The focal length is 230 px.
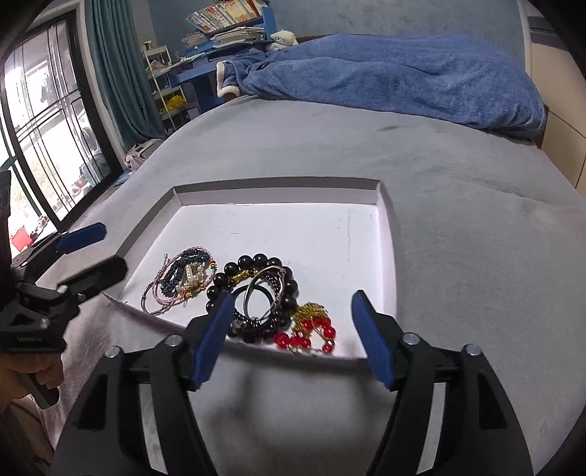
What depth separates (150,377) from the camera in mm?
50

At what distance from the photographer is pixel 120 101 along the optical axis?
1.165 metres

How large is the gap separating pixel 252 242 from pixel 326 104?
0.686 m

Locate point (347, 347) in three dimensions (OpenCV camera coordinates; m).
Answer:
(0.042, 0.080, 0.149)

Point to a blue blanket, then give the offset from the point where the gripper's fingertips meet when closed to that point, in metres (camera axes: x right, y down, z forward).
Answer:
(385,73), offset (0.339, -0.633, 0.463)

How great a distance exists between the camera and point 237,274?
0.674 ft

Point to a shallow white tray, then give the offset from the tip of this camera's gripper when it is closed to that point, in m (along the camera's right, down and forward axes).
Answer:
(275, 183), offset (-0.020, -0.104, 0.138)

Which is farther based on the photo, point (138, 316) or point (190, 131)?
point (190, 131)

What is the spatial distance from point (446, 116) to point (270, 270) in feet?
2.577

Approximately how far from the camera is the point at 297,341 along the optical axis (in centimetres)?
14.9

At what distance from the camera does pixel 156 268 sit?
0.234m

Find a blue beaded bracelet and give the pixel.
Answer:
(180, 271)

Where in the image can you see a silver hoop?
[264,293]

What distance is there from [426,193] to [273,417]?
313 mm

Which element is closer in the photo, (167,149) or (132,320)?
(132,320)

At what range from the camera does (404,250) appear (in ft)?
0.678

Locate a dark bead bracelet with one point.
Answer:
(253, 262)

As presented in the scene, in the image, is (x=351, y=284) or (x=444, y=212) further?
(x=444, y=212)

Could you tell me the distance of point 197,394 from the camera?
0.134 m

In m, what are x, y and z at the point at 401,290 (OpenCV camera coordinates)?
(0.080, 0.037, 0.145)

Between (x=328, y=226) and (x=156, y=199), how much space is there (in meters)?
0.320

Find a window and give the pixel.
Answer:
[37, 128]

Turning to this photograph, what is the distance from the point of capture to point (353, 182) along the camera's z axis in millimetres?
241
